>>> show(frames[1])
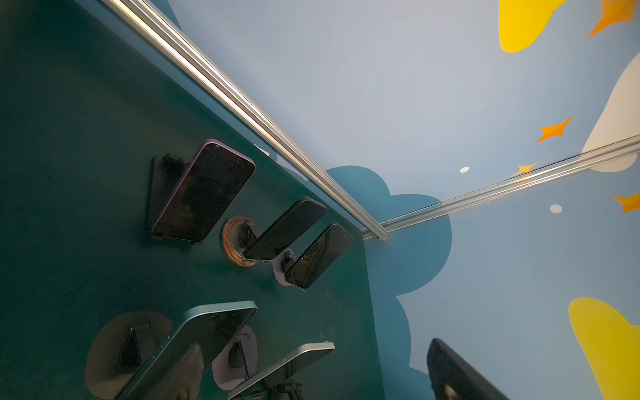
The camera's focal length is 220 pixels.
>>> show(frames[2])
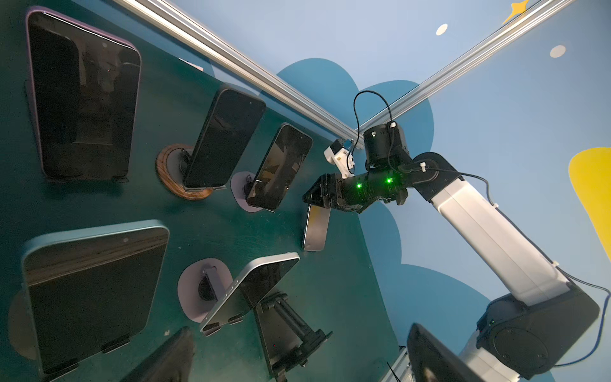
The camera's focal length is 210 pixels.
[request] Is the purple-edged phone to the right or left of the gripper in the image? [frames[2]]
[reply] left
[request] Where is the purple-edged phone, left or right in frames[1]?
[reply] left
